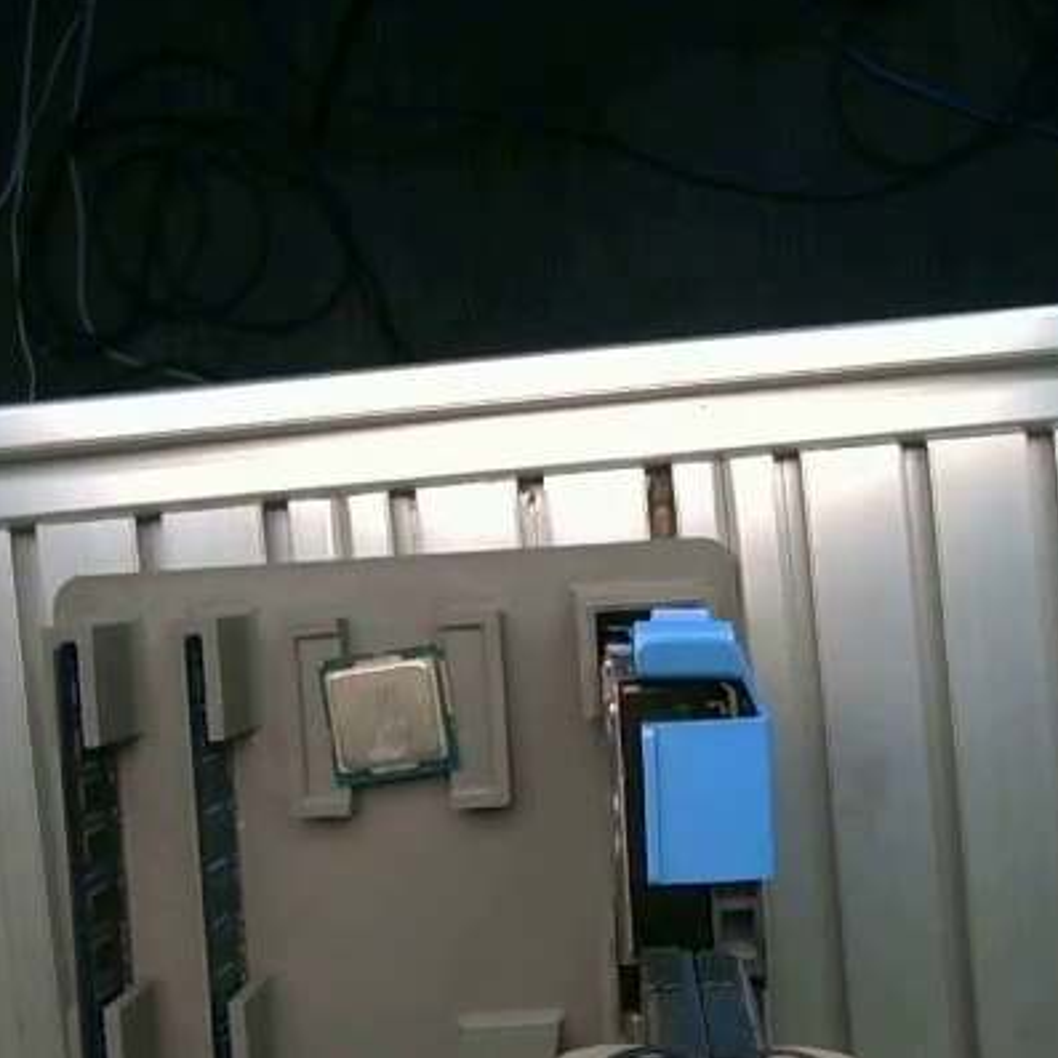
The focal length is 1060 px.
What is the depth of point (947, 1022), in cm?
32.9
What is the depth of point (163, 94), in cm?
113.9
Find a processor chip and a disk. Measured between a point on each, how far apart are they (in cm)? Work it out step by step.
Processor chip: at (385, 715), depth ~ 30.7 cm
Disk: at (707, 790), depth ~ 16.8 cm
Gap across the image ~ 8.4 cm
Depth gap = 30.7 - 16.8 = 13.9 cm
Distance = sqrt(gap across the image**2 + depth gap**2) = sqrt(8.4**2 + 13.9**2) = 16.2 cm
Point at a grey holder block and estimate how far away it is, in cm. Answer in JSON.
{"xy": [393, 926], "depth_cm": 32.1}
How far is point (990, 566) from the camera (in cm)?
32.8
